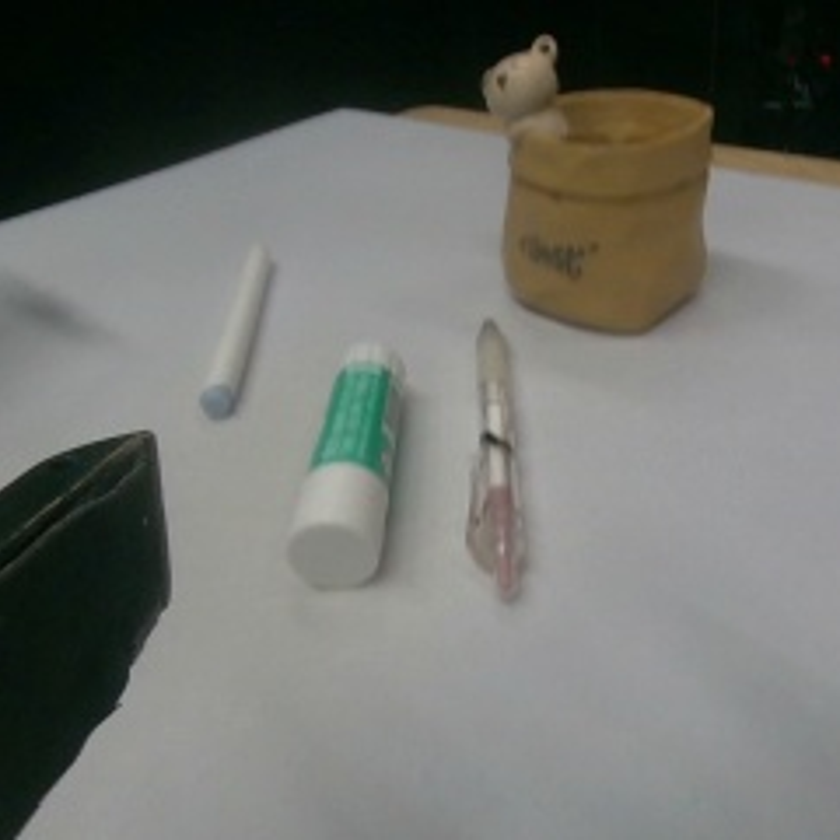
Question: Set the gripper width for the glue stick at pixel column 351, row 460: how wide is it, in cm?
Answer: 2.3

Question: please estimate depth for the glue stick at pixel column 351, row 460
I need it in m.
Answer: 0.220

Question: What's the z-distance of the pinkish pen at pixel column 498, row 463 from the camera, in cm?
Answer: 24.5

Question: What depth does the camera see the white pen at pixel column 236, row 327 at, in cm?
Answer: 33.1

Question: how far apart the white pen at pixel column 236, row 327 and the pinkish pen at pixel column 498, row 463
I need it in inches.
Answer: 5.9

